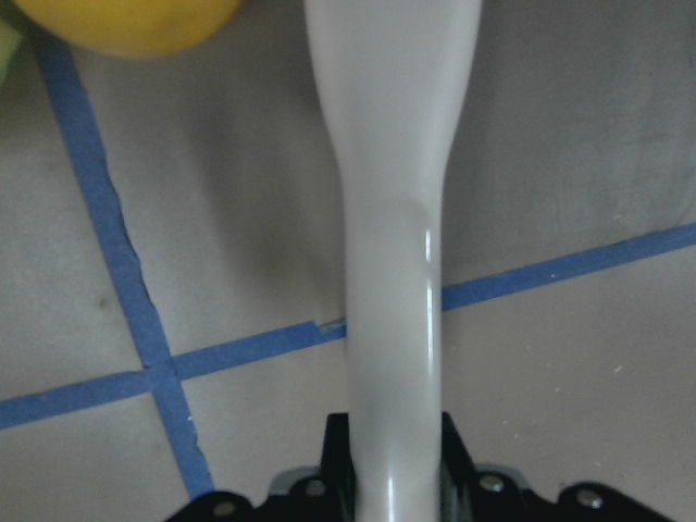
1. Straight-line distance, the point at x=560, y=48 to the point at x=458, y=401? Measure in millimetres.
138 mm
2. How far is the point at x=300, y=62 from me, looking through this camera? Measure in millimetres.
153 mm
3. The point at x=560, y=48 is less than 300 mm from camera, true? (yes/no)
Yes
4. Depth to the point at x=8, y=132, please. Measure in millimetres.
140 mm
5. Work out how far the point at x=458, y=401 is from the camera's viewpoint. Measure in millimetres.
208 mm
